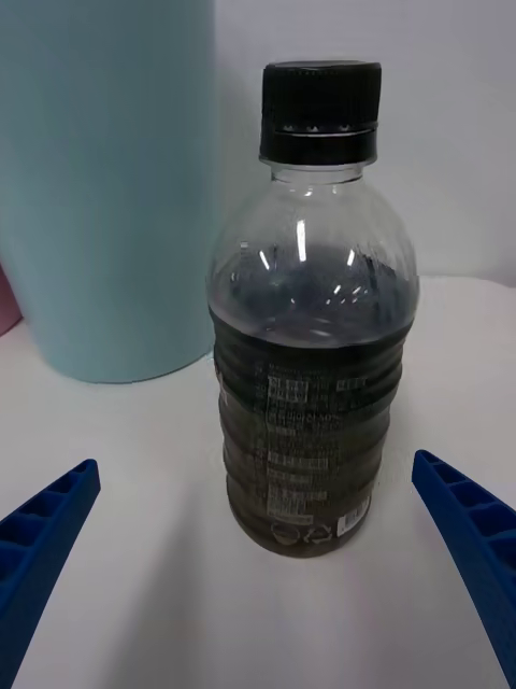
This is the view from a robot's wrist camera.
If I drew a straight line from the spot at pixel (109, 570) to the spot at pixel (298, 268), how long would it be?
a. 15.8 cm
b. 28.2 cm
a

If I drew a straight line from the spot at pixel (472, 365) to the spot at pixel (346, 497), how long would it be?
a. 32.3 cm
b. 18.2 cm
b

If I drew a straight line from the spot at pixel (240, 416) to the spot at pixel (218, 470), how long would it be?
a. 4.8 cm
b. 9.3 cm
b

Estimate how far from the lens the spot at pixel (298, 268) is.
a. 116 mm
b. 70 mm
a

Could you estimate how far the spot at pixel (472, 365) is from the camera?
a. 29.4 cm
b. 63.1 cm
a

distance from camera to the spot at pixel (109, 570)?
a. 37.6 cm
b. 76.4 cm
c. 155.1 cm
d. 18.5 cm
d

